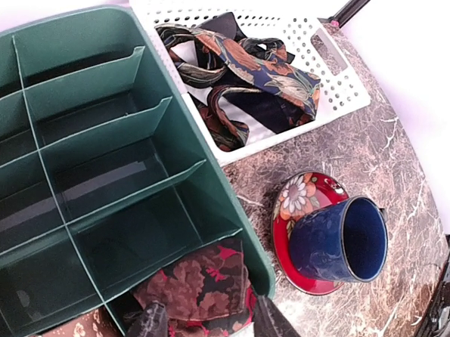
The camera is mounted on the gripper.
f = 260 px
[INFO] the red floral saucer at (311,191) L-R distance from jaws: 13.6 centimeters right.
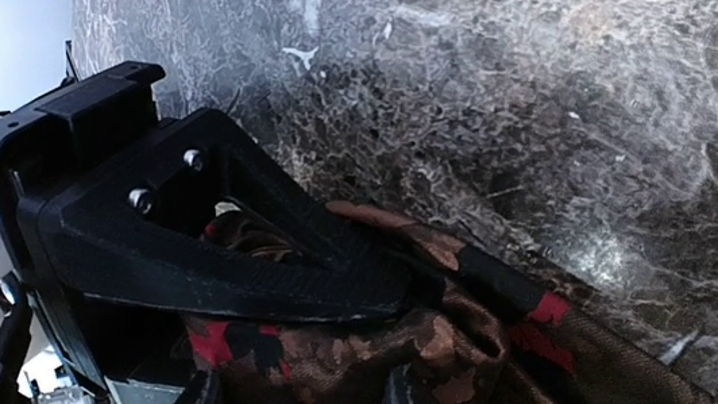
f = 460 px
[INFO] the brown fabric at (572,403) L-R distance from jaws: 5.4 centimeters right.
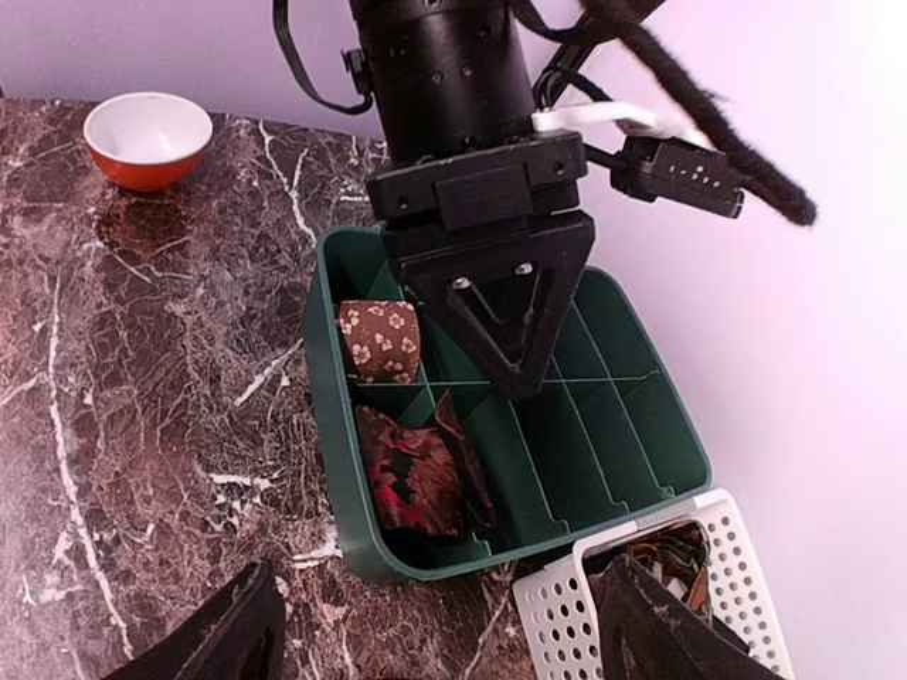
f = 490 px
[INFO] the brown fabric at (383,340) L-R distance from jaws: 3.6 centimeters left.
